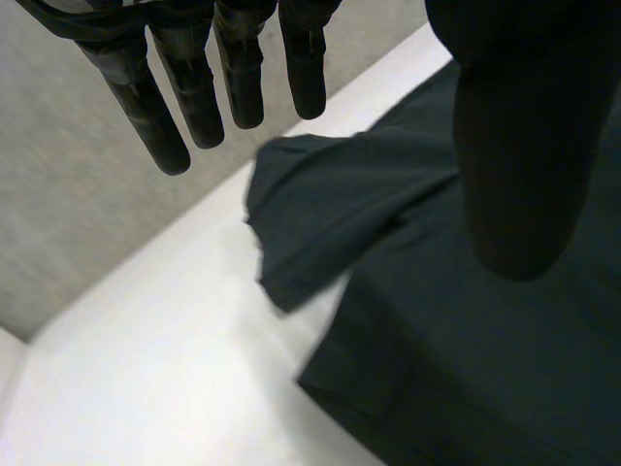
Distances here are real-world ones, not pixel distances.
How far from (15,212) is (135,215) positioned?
18.4 cm

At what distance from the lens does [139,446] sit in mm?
323

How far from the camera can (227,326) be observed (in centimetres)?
38.6

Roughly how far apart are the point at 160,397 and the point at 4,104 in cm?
53.9

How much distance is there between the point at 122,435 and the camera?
0.345m

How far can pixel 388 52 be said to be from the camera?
85.6 centimetres

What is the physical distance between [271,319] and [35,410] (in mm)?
358

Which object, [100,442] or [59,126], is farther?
[59,126]

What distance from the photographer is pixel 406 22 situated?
2.836 ft

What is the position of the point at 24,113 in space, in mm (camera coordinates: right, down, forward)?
(-455, -196, 599)

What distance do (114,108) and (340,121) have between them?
391 mm

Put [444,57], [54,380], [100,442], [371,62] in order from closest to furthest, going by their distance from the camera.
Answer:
[100,442] → [54,380] → [444,57] → [371,62]

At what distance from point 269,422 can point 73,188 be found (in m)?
0.586

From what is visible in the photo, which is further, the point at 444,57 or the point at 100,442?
the point at 444,57

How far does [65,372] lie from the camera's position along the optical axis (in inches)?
19.99

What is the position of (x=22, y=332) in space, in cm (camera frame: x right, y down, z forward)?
(-51.8, 17.3, 67.7)

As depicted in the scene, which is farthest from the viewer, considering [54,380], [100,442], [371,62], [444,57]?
[371,62]

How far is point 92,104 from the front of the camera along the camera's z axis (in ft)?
2.088

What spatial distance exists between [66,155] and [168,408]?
0.506 metres

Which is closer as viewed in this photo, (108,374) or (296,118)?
(108,374)

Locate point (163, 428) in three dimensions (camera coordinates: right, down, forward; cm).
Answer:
(-12.7, 16.5, 32.3)

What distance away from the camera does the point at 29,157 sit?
0.618 metres

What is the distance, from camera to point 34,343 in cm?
65.9
